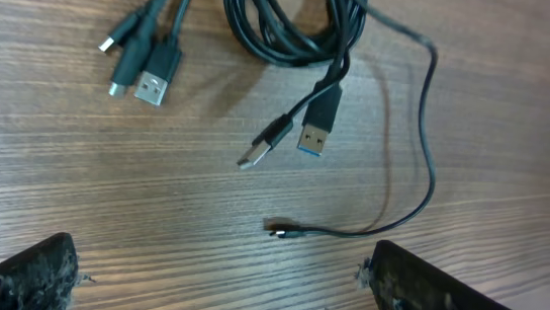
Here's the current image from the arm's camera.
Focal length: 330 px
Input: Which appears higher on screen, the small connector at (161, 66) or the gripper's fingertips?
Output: the small connector at (161, 66)
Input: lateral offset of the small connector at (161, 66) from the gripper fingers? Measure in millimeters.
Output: 31 to the left
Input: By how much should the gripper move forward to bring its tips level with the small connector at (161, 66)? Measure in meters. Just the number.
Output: 0.083
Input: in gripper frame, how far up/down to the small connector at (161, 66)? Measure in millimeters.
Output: 34 up
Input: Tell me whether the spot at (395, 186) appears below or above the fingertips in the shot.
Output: above
